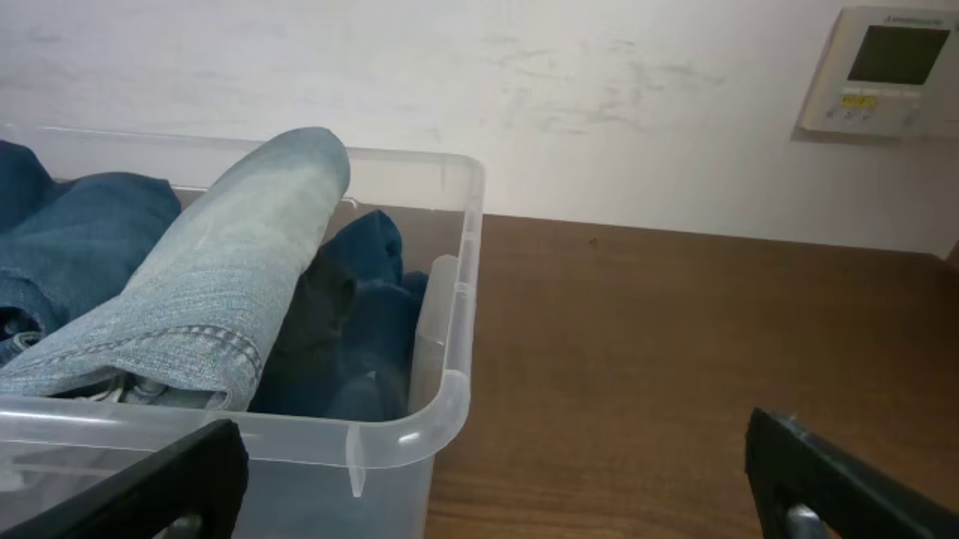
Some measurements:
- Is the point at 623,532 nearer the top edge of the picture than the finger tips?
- No.
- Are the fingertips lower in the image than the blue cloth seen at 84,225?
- Yes.
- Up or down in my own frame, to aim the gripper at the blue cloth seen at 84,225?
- Down.
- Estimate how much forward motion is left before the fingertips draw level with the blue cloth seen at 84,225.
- 21.3 cm.
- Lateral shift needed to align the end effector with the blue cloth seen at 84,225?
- Left: 24.7 cm.
